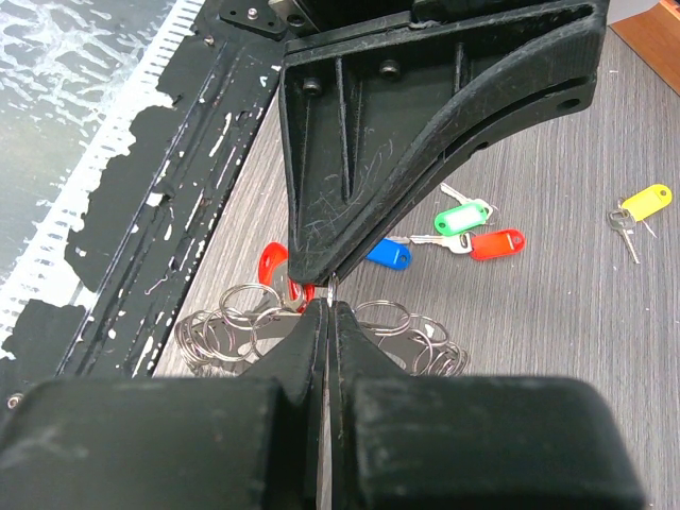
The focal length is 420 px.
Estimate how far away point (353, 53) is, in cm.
13.5
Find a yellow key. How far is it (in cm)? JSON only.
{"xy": [652, 199], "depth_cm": 38.6}
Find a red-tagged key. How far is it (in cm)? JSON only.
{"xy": [502, 243], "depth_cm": 35.6}
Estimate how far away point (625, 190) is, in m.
0.400
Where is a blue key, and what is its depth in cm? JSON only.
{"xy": [390, 254], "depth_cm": 34.6}
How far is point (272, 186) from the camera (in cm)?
36.5
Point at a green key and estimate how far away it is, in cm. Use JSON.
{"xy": [457, 220], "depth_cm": 36.4}
